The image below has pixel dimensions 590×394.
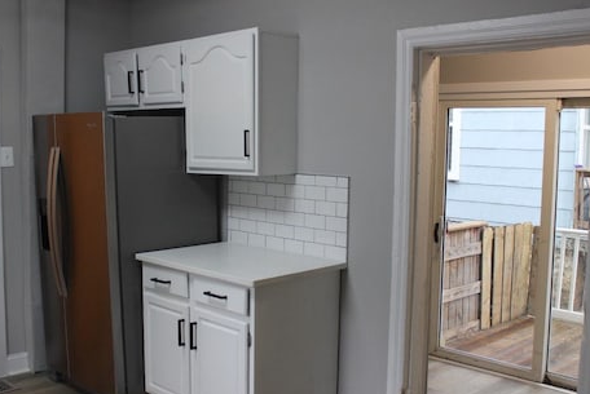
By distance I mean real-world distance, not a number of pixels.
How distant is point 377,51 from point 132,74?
1.62 metres

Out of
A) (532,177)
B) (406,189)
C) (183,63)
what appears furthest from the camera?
(532,177)

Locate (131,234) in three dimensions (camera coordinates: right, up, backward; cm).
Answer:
(-87, -20, -367)

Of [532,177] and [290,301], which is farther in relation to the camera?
[532,177]

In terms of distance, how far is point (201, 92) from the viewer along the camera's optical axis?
12.0 ft

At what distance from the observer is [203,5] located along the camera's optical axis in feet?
13.6

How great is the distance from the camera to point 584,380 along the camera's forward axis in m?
2.64

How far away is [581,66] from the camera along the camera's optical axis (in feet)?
13.1

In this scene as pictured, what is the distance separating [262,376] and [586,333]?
4.54 feet

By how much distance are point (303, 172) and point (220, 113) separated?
53cm

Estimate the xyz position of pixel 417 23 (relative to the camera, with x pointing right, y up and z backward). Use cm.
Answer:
(55, 78, -312)

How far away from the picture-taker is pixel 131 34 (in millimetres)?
4721

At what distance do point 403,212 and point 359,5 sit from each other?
102 centimetres

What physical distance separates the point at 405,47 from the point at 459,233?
1.95 metres

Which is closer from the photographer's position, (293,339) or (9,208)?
(293,339)

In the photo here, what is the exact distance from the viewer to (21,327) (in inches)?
168

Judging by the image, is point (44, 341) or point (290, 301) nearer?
point (290, 301)

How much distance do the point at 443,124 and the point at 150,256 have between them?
2.15 m

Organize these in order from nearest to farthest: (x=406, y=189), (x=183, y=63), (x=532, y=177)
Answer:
1. (x=406, y=189)
2. (x=183, y=63)
3. (x=532, y=177)

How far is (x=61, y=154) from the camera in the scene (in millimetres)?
3844

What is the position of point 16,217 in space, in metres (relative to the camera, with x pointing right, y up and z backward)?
(-1.70, -0.13, -4.19)

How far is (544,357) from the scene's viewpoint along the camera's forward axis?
13.9 feet

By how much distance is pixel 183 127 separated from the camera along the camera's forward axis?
12.6 feet
